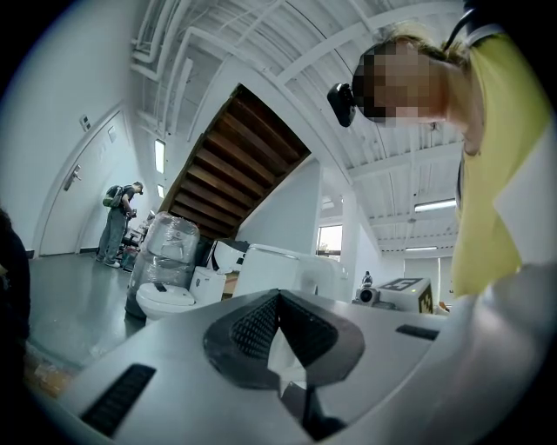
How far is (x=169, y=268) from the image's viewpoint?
103.8 cm

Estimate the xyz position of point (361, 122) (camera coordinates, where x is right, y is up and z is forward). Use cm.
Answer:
(101.8, 125.1, 121.8)

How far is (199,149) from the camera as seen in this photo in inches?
56.84

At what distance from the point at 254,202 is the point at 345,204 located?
62.63 inches

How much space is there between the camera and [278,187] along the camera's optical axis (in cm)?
217.0

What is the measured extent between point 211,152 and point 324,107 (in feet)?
5.100

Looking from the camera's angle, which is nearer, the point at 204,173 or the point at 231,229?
the point at 204,173

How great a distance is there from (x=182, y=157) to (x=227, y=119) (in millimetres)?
1635

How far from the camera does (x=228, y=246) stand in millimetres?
1466

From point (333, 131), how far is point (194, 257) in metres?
2.333

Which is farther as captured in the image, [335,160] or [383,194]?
[383,194]

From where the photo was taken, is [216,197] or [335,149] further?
[216,197]

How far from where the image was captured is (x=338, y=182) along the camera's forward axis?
2.000 m

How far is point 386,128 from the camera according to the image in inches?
45.40

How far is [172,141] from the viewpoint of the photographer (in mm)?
1775

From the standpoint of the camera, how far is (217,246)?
1549 mm

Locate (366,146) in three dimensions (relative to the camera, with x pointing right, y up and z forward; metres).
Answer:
(1.244, 1.093, 1.497)

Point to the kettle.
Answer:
[287, 269]
